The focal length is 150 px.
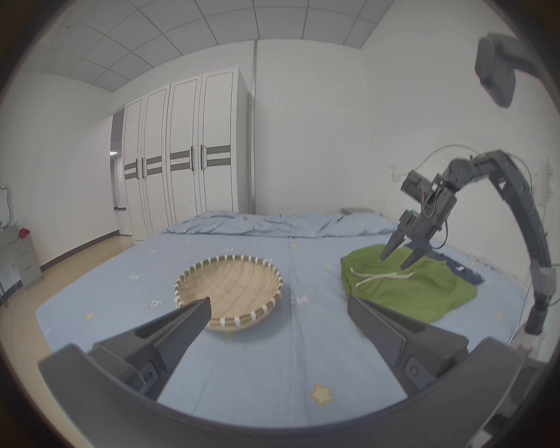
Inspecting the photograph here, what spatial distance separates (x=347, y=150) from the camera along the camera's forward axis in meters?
1.747

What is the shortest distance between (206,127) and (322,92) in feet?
4.961

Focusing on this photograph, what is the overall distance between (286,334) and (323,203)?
1.800 m

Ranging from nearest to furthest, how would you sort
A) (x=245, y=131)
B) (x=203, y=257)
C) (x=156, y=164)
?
(x=203, y=257) → (x=156, y=164) → (x=245, y=131)

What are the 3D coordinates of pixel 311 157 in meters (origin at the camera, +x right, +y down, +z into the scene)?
(0.393, -0.839, 1.782)

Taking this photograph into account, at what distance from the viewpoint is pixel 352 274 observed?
0.429 m

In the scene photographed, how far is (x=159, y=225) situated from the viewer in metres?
1.469

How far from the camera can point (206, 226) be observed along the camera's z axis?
94.5 centimetres

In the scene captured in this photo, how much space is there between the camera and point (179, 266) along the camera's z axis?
534 millimetres

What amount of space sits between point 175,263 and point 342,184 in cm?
193.8

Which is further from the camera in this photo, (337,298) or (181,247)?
(181,247)

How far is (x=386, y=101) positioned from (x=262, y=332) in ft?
7.252

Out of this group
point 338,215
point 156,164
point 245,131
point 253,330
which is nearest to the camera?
point 253,330

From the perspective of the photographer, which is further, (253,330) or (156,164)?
(156,164)

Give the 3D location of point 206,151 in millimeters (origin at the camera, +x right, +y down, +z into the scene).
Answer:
(-697, -694, 1272)

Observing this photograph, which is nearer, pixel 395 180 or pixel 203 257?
pixel 203 257

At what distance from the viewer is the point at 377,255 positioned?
487mm

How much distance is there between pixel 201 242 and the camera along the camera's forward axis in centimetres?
78.5

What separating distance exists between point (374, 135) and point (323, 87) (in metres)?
0.918

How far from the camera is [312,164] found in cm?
180.5

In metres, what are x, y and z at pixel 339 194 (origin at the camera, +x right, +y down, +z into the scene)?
(0.782, -0.386, 1.890)

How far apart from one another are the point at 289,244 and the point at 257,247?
16.4 cm

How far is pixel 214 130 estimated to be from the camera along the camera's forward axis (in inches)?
48.15
